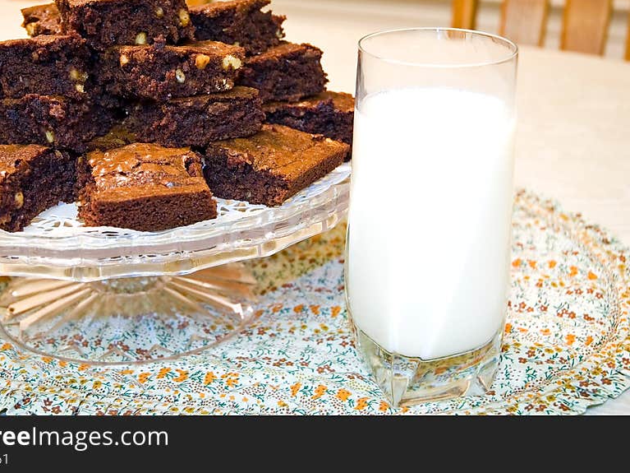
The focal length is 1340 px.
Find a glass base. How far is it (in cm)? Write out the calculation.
Position in the image: (128, 315)
Edge pixels: (0, 322), (251, 305)
Size in the image = √((251 - 0)² + (322 - 305)²) = 252 px
True size ≈ 12.0 cm
Distance = focal length · true size / size in the image = 1340 · 12.0 / 252 = 63.8 cm
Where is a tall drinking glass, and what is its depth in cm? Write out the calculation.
Position in the image: (431, 209)
Edge pixels: (425, 400), (438, 28)
Size in the image = √((438 - 425)² + (400 - 28)²) = 372 px
True size ≈ 14.7 cm
Distance = focal length · true size / size in the image = 1340 · 14.7 / 372 = 53.0 cm
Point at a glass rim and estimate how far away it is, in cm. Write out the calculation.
Position in the image: (442, 66)
Edge pixels: (358, 43), (517, 51)
Size in the image = √((517 - 358)² + (51 - 43)²) = 159 px
True size ≈ 6.3 cm
Distance = focal length · true size / size in the image = 1340 · 6.3 / 159 = 53.1 cm
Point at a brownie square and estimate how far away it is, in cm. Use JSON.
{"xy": [35, 122], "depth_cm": 60.8}
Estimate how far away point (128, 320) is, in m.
0.635
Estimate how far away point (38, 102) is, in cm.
60.0
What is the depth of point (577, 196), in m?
0.727
